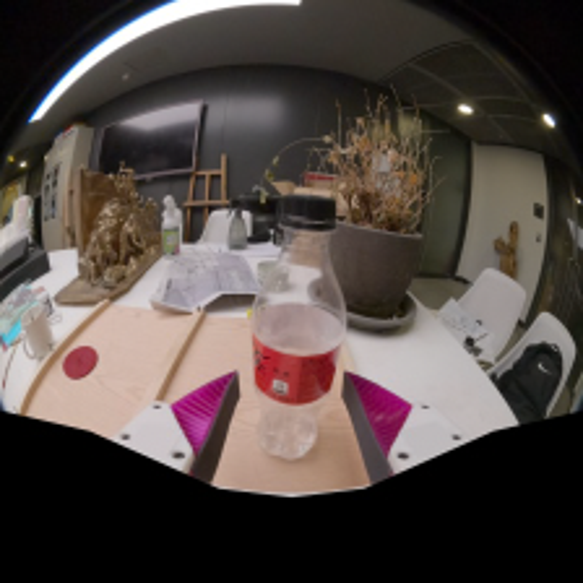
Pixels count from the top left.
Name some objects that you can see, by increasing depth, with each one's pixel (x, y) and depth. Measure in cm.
wooden board: [147, 355], 30.8 cm
grey plant pot: [373, 269], 40.1 cm
bronze figurine sculpture: [126, 238], 54.6 cm
paper sheet: [193, 279], 58.5 cm
white spray bottle: [170, 217], 70.9 cm
paper sheet: [456, 318], 97.1 cm
white chair: [217, 227], 172.8 cm
black television: [162, 141], 175.5 cm
wooden easel: [191, 204], 210.7 cm

